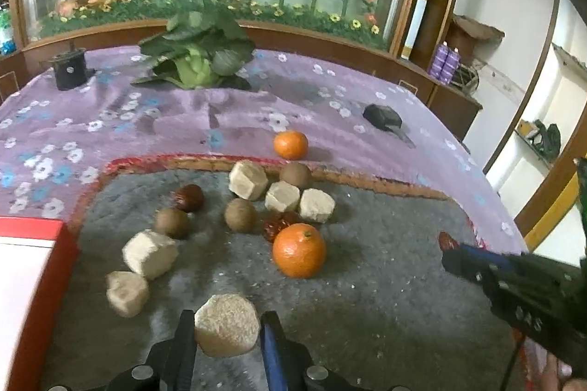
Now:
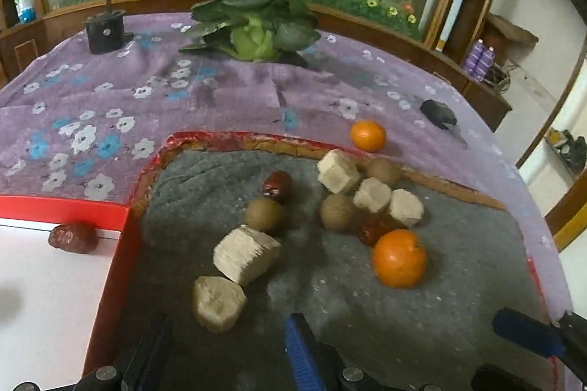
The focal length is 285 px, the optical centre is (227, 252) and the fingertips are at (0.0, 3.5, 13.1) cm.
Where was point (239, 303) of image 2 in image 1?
[140, 291]
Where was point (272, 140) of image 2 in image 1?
[193, 159]
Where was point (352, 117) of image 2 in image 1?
[282, 130]
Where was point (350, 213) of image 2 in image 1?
[248, 213]
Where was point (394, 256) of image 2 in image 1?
[286, 247]
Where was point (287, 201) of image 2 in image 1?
[196, 209]
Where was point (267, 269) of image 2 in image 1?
[171, 266]
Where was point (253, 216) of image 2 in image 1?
[158, 223]
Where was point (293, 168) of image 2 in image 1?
[208, 181]
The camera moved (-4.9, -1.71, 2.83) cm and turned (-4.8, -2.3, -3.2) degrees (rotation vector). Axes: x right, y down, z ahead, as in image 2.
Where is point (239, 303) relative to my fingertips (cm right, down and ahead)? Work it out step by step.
Same point in image 1: (140, 291)
Lens distortion: small
With the camera's turn undone = (140, 291) rotated by (4.8, 2.3, 3.2) degrees = (152, 262)
Shift in x = 152 − 239 = -87 px
Pixels from centre = 152 − 227 = -75 px
Depth = (focal length × move right − pixels from centre × move ahead) ÷ shift = (285 × (-4.9) − (-75) × 2.83) ÷ (-87) = (-1396.5 − (-212.25)) ÷ (-87) = -1184.25 ÷ (-87) = 13.6 cm
Right of the camera = (x − centre x) × depth ÷ focal length = (239 − 227) × 13.6 ÷ 285 = 0.6 cm
Down from the camera = (y − centre y) × depth ÷ focal length = (303 − 252) × 13.6 ÷ 285 = 2.4 cm
From the fingertips = (right, down, depth) − fingertips = (0.6, 2.4, 13.6) − (0.0, 3.5, 13.1) = (0.6, -1.1, 0.5) cm
Would closing now pinch that exact spot? maybe
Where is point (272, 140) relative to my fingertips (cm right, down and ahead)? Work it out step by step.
Same point in image 1: (193, 159)
Lens distortion: too large to triangulate
Depth ≈ 20.1 cm
Right of the camera ≈ 3.4 cm
Down from the camera ≈ -8.4 cm
From the fingertips = (right, down, depth) − fingertips = (3.4, -8.4, 20.1) − (0.0, 3.5, 13.1) = (3.4, -11.9, 7.0) cm
Would closing now pinch that exact spot? no
